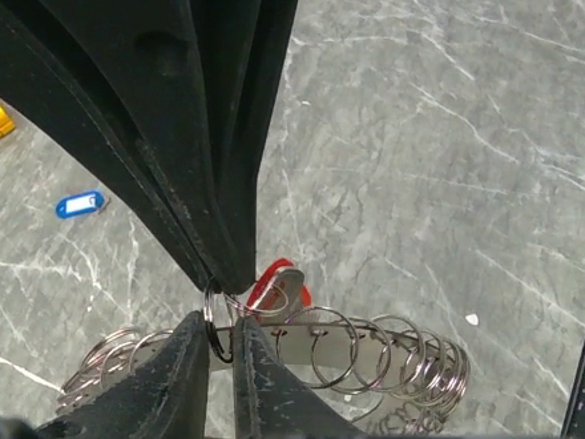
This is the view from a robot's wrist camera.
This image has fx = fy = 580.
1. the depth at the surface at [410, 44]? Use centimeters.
59.6 cm
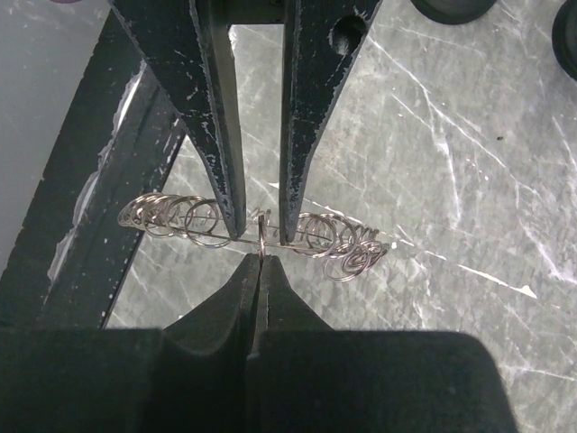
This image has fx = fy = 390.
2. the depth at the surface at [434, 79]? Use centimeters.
43.3 cm
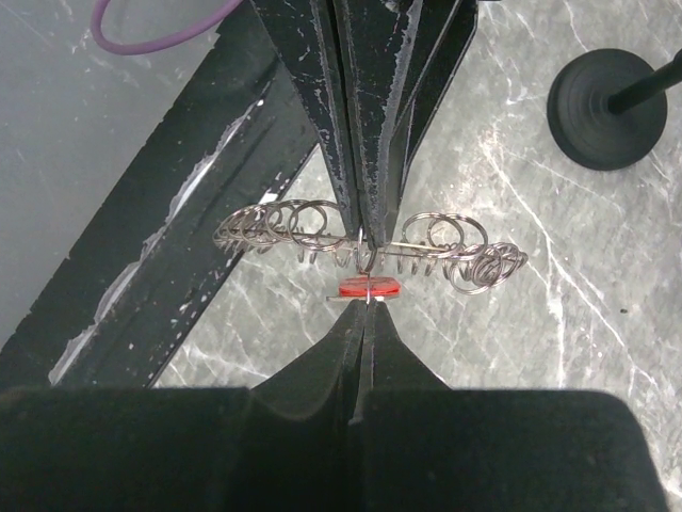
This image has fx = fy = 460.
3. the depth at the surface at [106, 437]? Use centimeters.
3.3 cm
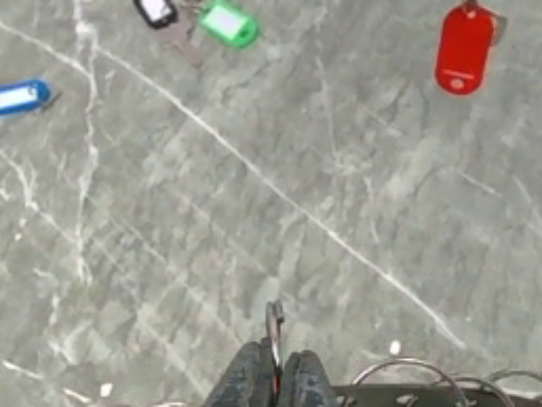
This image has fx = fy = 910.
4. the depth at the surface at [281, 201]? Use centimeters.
50.5 cm
